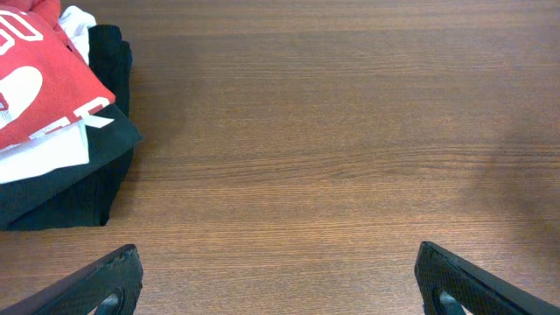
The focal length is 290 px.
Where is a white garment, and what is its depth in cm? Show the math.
Location: (55, 151)
Edges: (38, 138), (47, 173)
Size in pixels = √((47 - 38)² + (173 - 138)²) = 36 px
Real size ≈ 3.3 cm
Depth = focal length · real size / size in pixels = 290 · 3.3 / 36 = 26.6 cm
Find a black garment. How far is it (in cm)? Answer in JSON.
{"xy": [79, 208], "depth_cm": 30.3}
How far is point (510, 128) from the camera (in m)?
0.401
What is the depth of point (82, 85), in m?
0.274
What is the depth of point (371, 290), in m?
0.304
